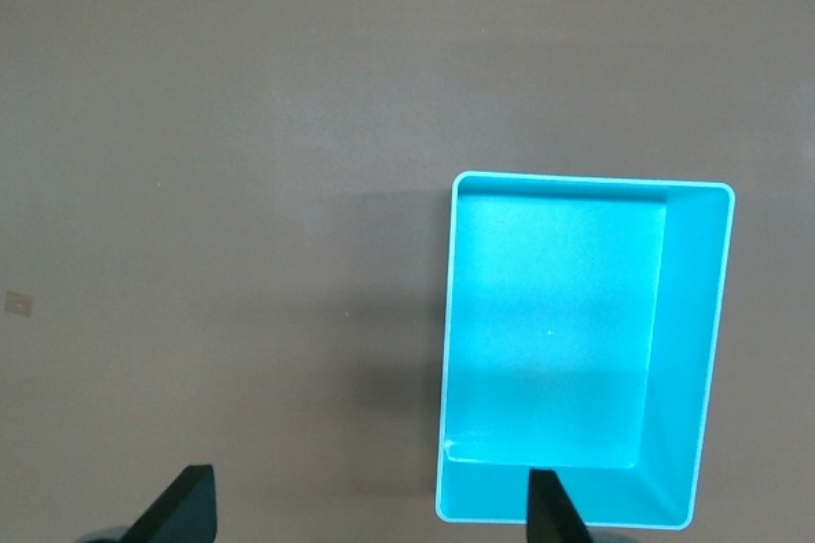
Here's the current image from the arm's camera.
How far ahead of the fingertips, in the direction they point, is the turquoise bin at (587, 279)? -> 394 mm.
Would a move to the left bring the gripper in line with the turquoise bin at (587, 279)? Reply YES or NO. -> NO.
